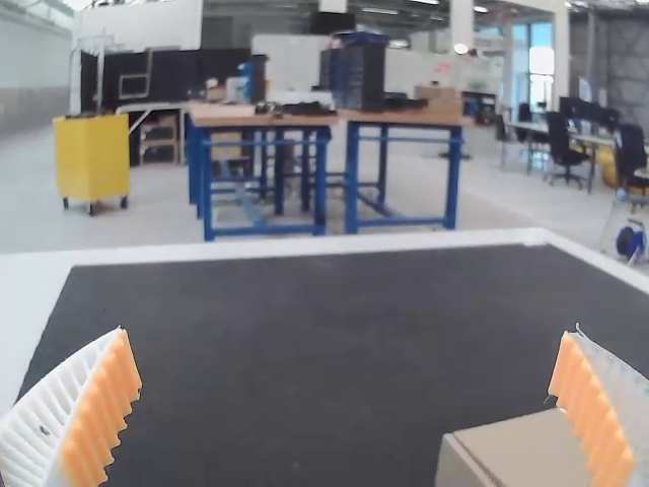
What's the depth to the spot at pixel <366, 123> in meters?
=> 3.30
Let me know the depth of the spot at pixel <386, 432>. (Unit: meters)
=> 0.51
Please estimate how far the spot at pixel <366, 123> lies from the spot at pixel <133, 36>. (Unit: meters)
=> 4.72
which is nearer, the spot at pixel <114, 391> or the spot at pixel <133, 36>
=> spot at pixel <114, 391>
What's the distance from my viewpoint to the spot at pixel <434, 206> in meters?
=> 4.51
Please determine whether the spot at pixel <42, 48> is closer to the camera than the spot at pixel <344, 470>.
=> No
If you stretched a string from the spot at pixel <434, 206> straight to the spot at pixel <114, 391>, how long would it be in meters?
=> 4.48
